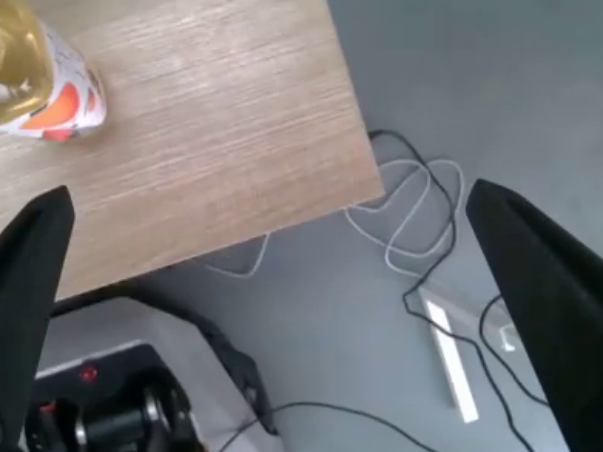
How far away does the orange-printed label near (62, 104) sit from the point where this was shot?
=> ~28.4 cm
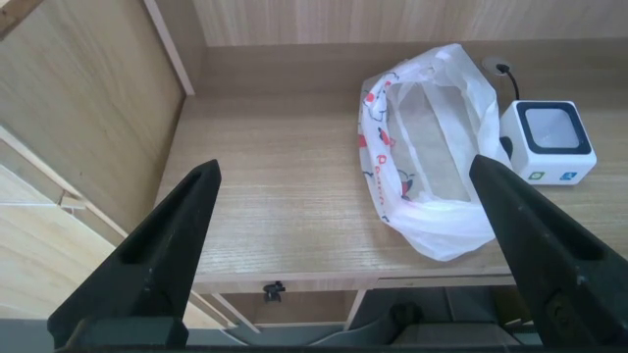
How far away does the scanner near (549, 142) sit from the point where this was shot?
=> ~45.2 cm
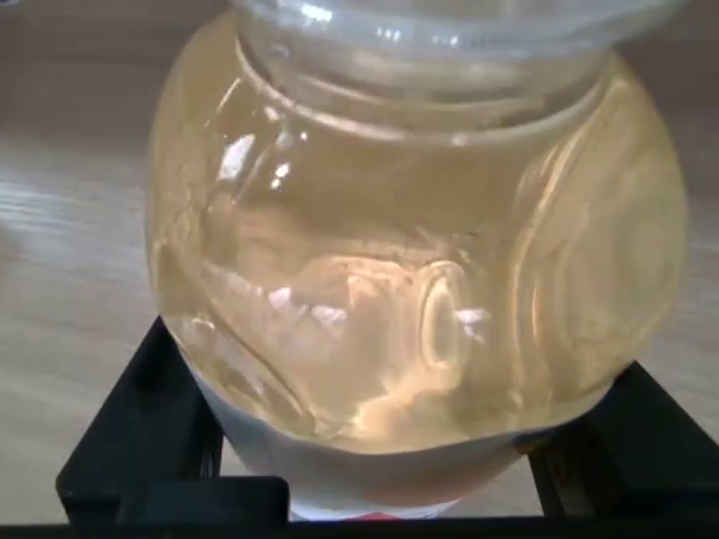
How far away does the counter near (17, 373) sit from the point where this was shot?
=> ~25.4 cm
